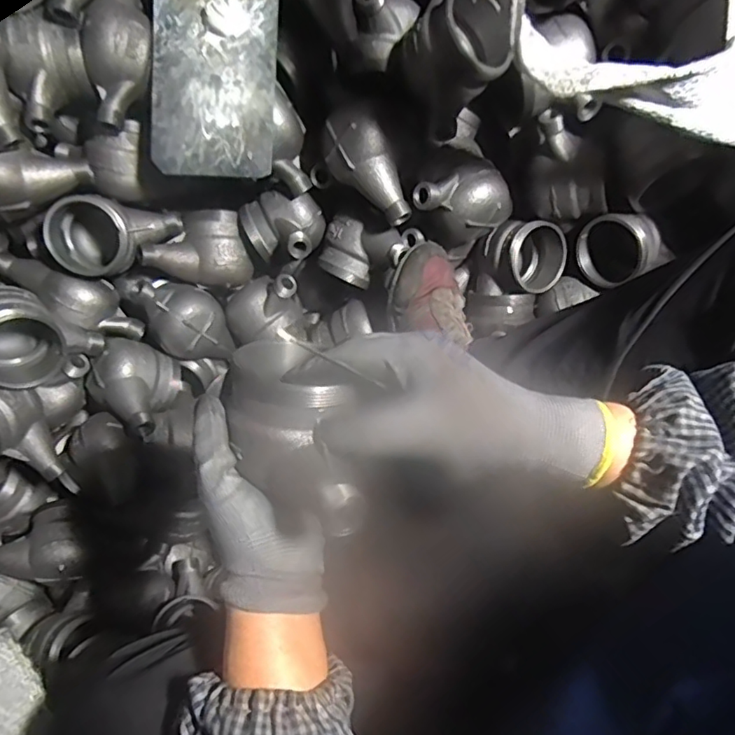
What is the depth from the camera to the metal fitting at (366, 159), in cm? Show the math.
Opposite edges: (337, 109), (396, 227)
Real size across the view ≈ 13.1 cm
Apparent size = √((396 − 337)² + (227 − 109)²) = 132 px
Focal length ≈ 560 px
Distance from the camera = focal length × real size ÷ apparent size = 560 × 13.1 ÷ 132 = 55.6 cm
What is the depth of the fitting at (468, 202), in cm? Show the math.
Opposite edges: (421, 227), (502, 175)
Real size across the view ≈ 9.8 cm
Apparent size = √((502 − 421)² + (227 − 175)²) = 96 px
Distance from the camera = focal length × real size ÷ apparent size = 560 × 9.8 ÷ 96 = 57.2 cm
